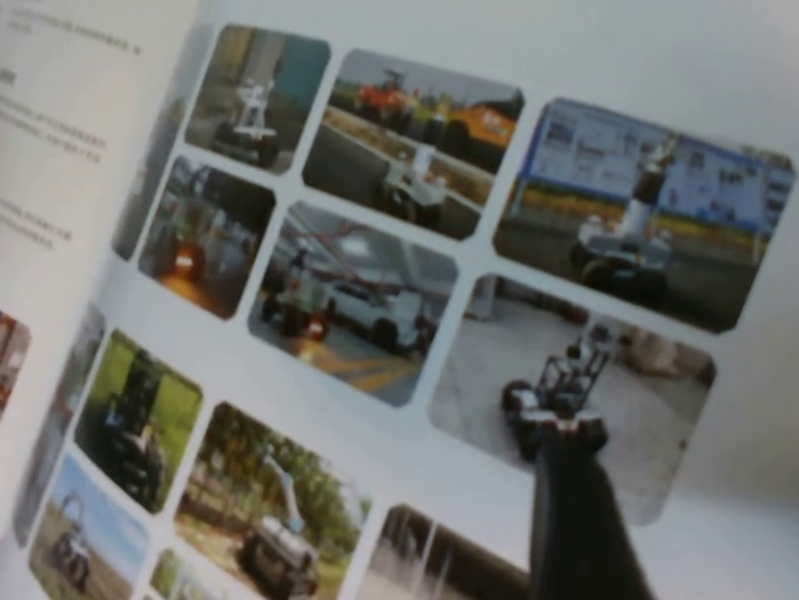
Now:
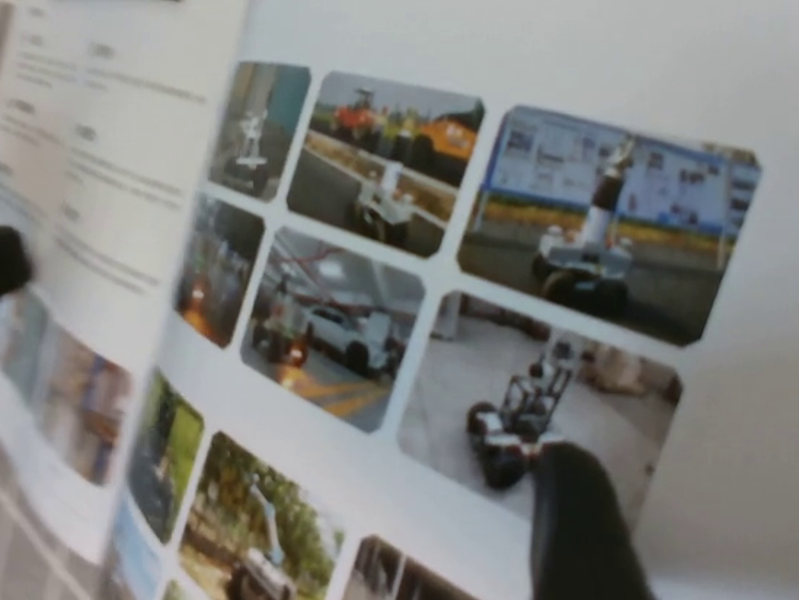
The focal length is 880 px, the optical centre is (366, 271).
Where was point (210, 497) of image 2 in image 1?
[214, 467]
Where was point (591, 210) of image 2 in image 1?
[632, 203]
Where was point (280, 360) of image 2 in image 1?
[297, 334]
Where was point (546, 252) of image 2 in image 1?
[585, 240]
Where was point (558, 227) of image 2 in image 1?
[597, 217]
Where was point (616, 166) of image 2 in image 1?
[657, 163]
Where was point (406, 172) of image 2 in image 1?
[439, 156]
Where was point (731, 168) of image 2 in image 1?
[768, 170]
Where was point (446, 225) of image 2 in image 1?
[481, 209]
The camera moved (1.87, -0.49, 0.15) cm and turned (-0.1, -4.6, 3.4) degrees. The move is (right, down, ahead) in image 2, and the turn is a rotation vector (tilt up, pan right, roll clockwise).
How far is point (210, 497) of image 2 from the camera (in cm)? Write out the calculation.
Same point in image 1: (214, 467)
Lens distortion: small
Corrected for the turn = (214, 467) rotated by (0.1, 4.6, -3.4) degrees = (298, 470)
Disparity in x = 298 − 210 = 88 px
Pixels from centre = 298 − 366 = -68 px
Depth = (focal length × move right − pixels from centre × move ahead) / disparity = (880 × 1.87 − (-68) × 0.15) / 88 = (1645.6 − (-10.2)) / 88 = 1655.8 / 88 = 18.8 cm
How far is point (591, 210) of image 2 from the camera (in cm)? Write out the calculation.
Same point in image 1: (632, 203)
Lens distortion: small
Corrected for the turn = (632, 203) rotated by (0.1, 4.6, -3.4) degrees = (706, 181)
Disparity in x = 706 − 591 = 115 px
Pixels from centre = 706 − 366 = 340 px
Depth = (focal length × move right − pixels from centre × move ahead) / disparity = (880 × 1.87 − 340 × 0.15) / 115 = (1645.6 − 51) / 115 = 1594.6 / 115 = 13.9 cm
